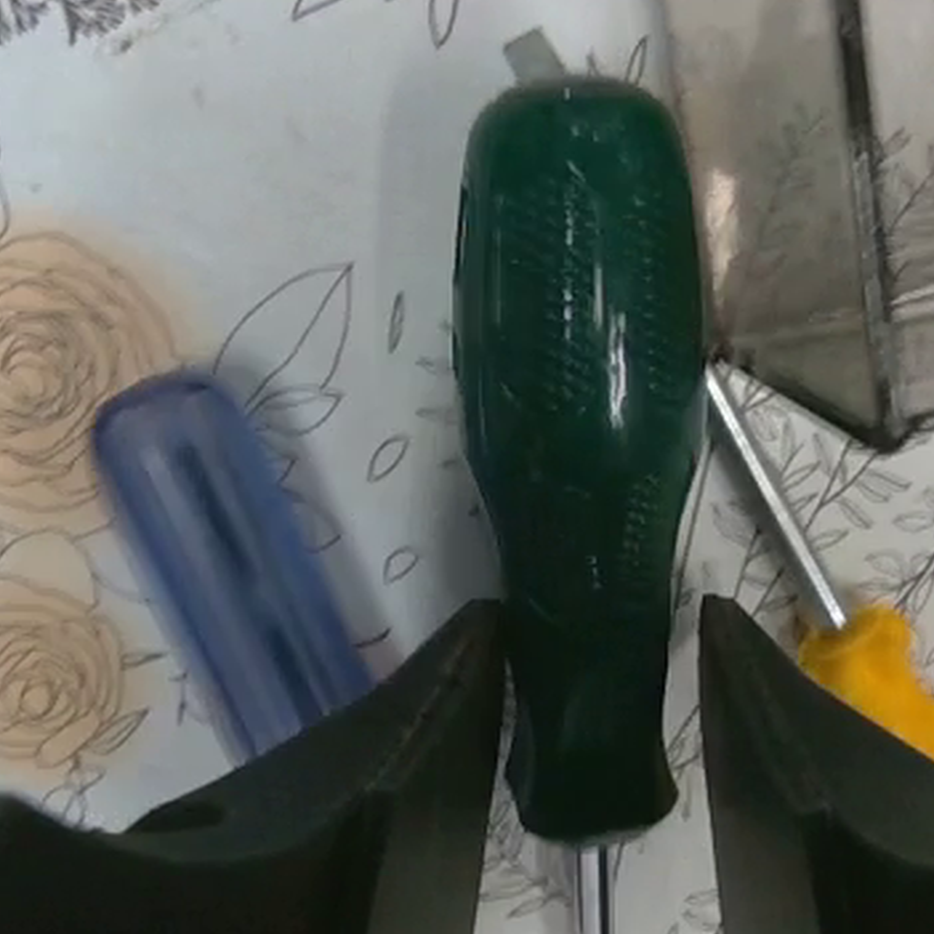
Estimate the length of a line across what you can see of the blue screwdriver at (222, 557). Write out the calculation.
Physical size ≈ 2.2 cm
Endpoints: (148, 593), (300, 521)
Size in the image = √((300 - 148)² + (593 - 521)²) = 168 px
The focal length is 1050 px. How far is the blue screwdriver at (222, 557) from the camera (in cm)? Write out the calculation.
Distance = focal length × physical size / size in the image = 1050 × 2.2 / 168 = 13.8 cm
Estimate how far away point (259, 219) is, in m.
0.137
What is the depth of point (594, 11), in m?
0.137
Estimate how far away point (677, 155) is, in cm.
12.1
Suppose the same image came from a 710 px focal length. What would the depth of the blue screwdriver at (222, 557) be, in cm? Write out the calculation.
Distance = focal length × physical size / size in the image = 710 × 2.2 / 168 = 9.3 cm
